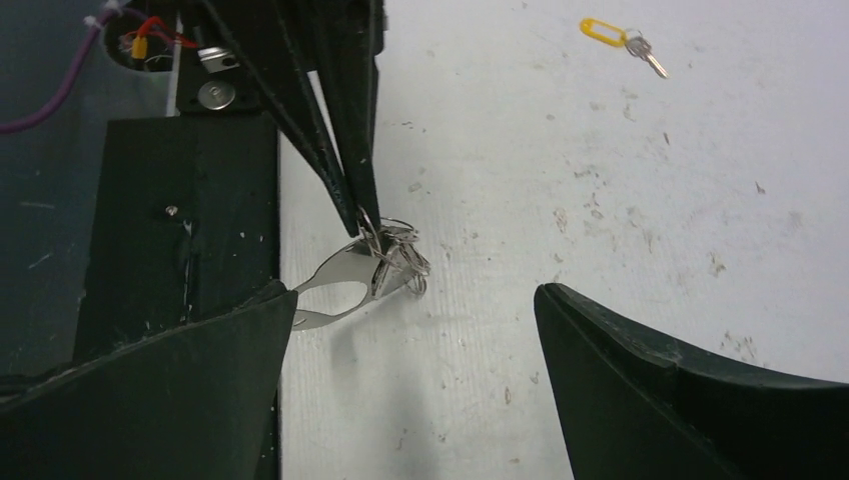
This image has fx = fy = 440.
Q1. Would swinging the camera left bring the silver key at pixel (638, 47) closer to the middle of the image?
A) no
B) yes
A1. A) no

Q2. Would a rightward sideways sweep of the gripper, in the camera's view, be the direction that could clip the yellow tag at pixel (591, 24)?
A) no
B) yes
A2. B) yes

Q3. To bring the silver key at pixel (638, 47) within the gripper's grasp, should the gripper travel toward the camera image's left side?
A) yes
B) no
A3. B) no

